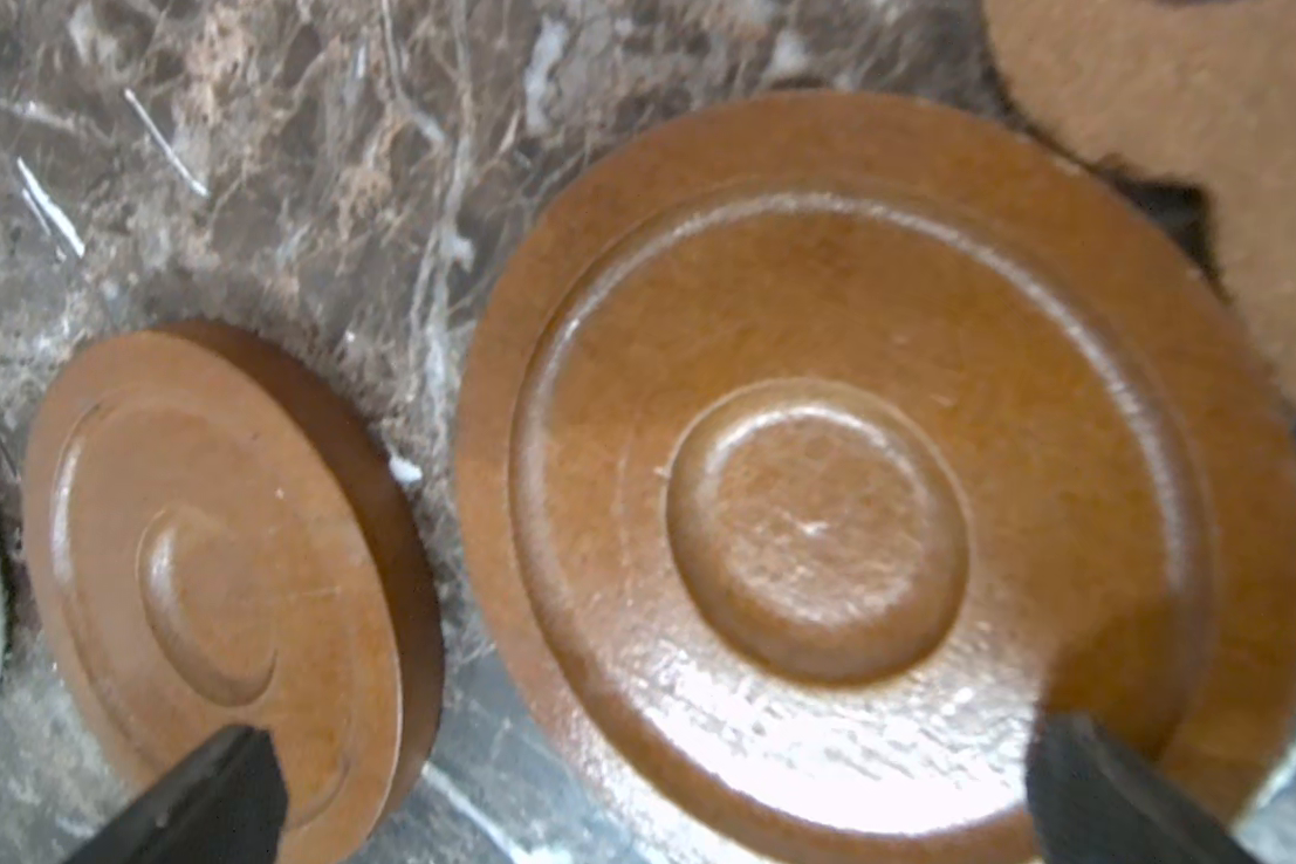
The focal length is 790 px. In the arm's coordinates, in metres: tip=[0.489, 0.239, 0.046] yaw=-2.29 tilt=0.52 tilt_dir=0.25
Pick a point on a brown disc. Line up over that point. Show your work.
Brown disc: pixel (880, 484)
Where the gripper would land: (711, 665)
Error right in the image ≈ 0.022 m
Error up in the image ≈ 0.029 m
Image right, in the arm's axes = (cos(yaw), sin(yaw)) = (cos(-2.29), sin(-2.29)) = (-0.659, -0.752)
Image up, in the arm's axes = (-sin(yaw), cos(yaw)) = (0.752, -0.659)
Move = error right * image right + error up * image up = 0.022 * (-0.659, -0.752) + 0.029 * (0.752, -0.659) = (0.007, -0.036) m
Goal = tip + move = (0.489, 0.239) + (0.007, -0.036) = (0.496, 0.203) m
Distance to move = sqrt(0.007^2 + (-0.036)^2) = 0.037 m
Already lined up (within 0.02 m)? 0.037 >= 0.02, so no
